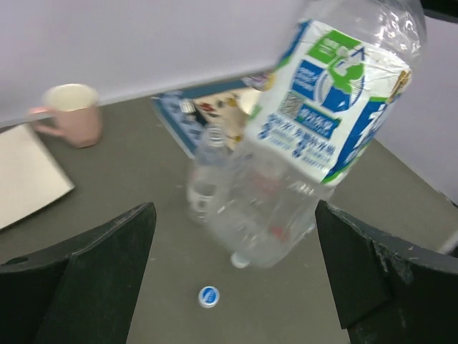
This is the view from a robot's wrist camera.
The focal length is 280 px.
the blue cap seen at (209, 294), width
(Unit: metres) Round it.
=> approx. 0.03 metres
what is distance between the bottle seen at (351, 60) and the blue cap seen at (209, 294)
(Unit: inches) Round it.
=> approx. 16 inches
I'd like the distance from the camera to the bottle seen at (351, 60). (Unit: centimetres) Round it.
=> approx. 13 centimetres
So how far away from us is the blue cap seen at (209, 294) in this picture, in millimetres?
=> approx. 446 millimetres
